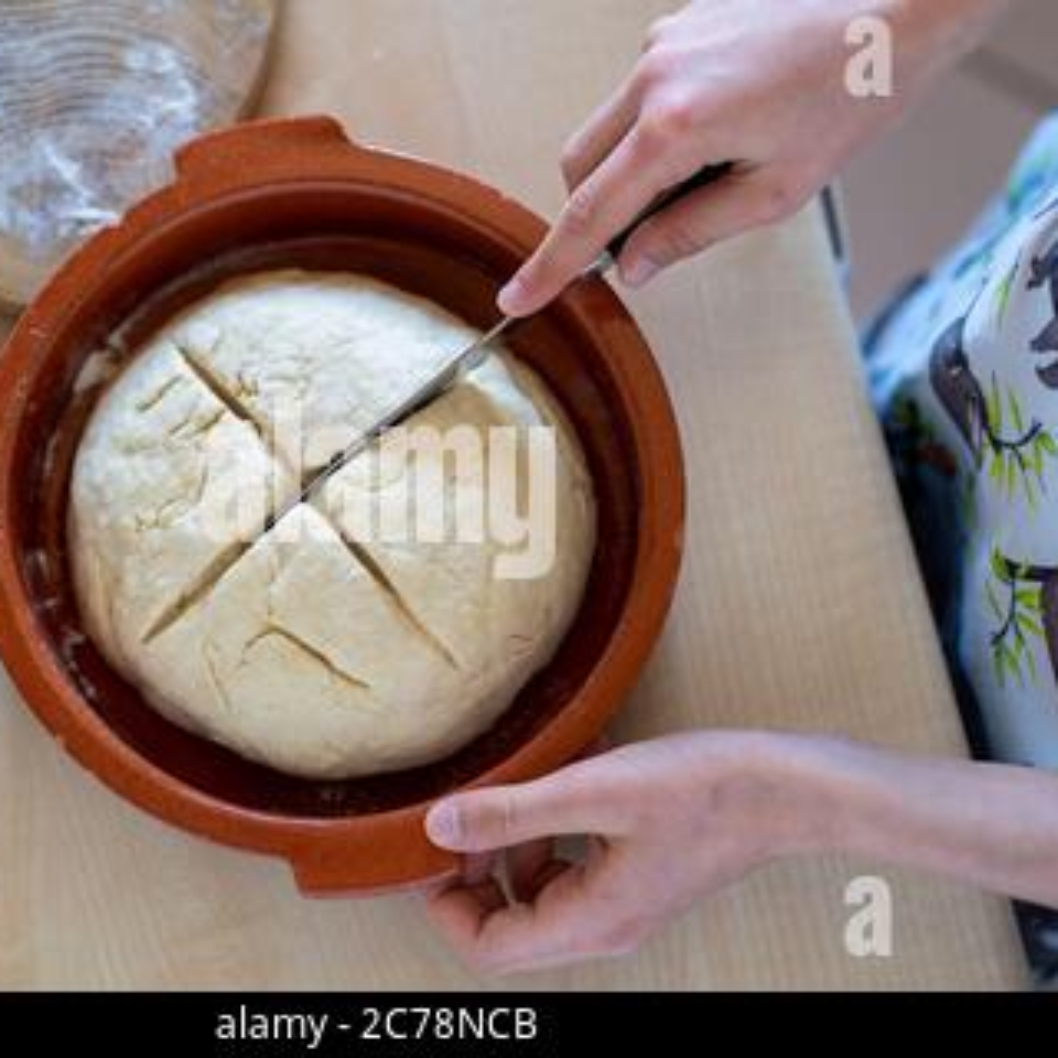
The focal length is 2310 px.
Based on the photo, the length of the kitchen knife is estimated at 22 centimetres.
The span of the clay pot rim from edge to edge is 26 centimetres.
The bread dough at (322, 576) is roughly 19 centimetres across.
